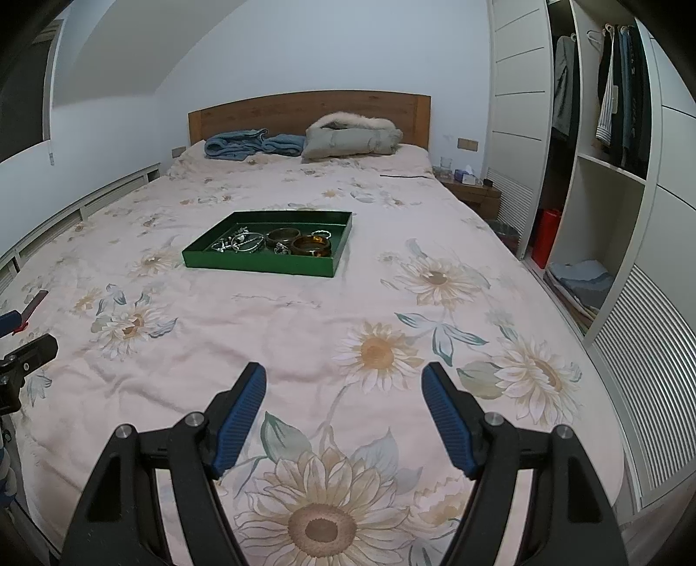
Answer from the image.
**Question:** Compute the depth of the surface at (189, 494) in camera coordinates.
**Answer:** roughly 4.2cm

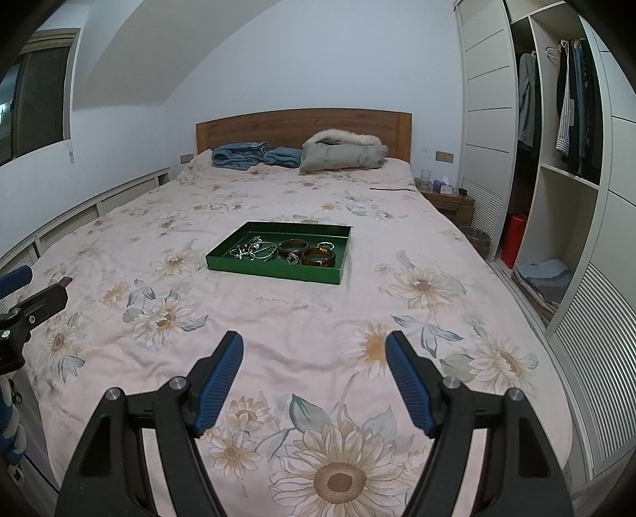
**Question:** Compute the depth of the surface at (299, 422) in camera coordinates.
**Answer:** roughly 23.1cm

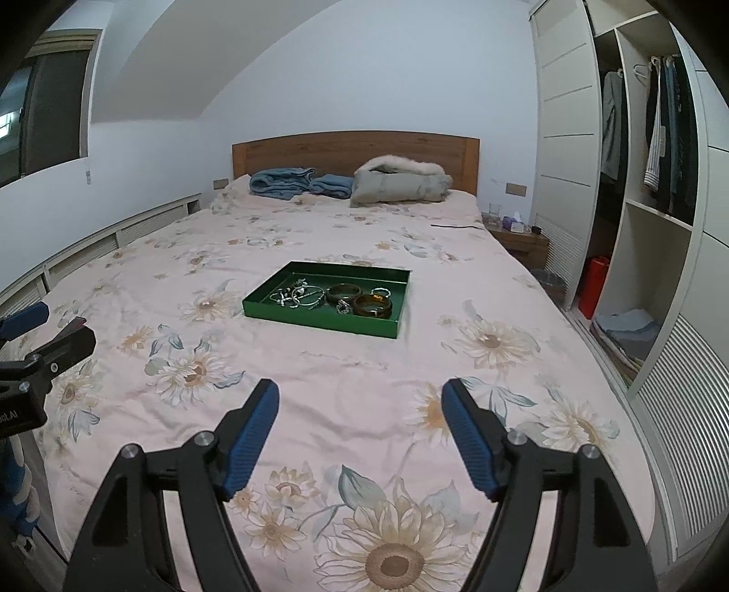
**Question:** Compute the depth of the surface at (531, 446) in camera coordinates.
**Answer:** roughly 6.5cm

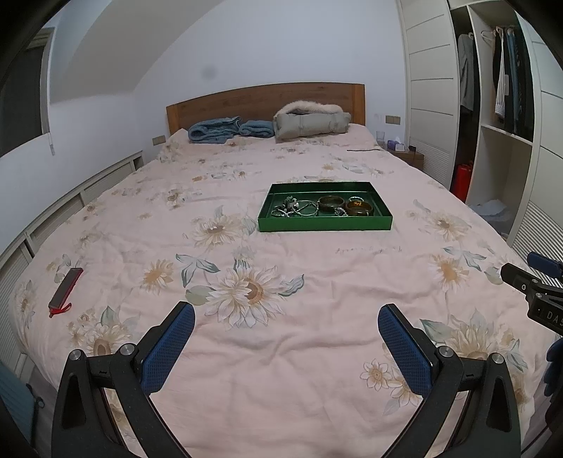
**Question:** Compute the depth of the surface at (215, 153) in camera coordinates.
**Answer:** roughly 132.1cm

